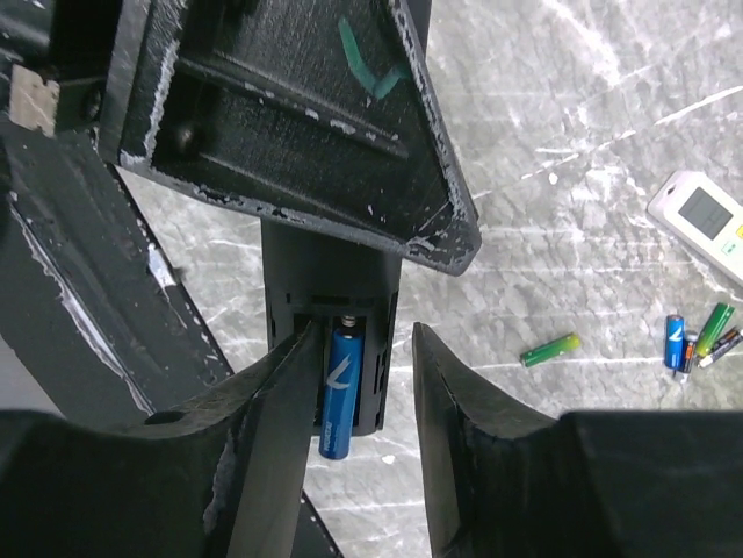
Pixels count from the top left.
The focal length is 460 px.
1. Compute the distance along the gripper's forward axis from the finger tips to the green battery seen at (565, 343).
Roughly 3.9 inches
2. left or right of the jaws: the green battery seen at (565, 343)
Right
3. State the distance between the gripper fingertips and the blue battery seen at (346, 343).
Roughly 0.4 inches
